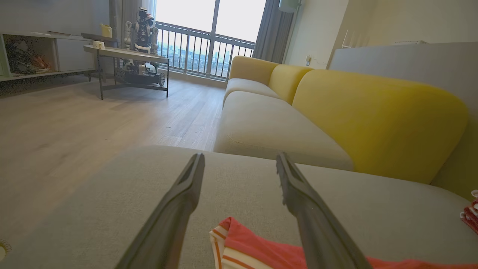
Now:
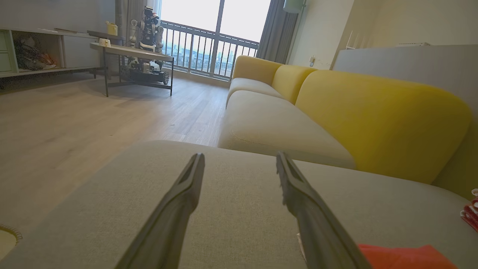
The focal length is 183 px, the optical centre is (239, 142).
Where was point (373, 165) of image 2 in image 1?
[372, 165]
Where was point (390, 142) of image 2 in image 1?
[387, 142]
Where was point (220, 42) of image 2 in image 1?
[216, 43]
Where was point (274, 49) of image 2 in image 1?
[270, 49]
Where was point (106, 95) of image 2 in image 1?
[101, 98]
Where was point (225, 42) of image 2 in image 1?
[221, 42]
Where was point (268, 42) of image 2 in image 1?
[264, 41]
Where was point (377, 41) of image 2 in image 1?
[373, 39]
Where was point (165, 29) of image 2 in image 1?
[161, 30]
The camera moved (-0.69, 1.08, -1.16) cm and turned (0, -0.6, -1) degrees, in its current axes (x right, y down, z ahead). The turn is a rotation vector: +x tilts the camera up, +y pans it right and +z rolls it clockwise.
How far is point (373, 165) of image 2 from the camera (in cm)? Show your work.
In image 1: (372, 165)
Lens distortion: small
With the camera's turn undone = (372, 165) rotated by (0, 0.6, 1) degrees = (375, 168)
Shift in y = 168 − 165 = 3 px, too small to triangulate
Depth by eye ≈ 72.9 cm
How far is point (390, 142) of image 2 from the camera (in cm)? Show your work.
In image 1: (387, 142)
Lens distortion: small
With the camera's turn undone = (387, 142) rotated by (0, 0.6, 1) degrees = (390, 145)
Shift in y = 145 − 142 = 3 px, too small to triangulate
Depth by eye ≈ 68.3 cm
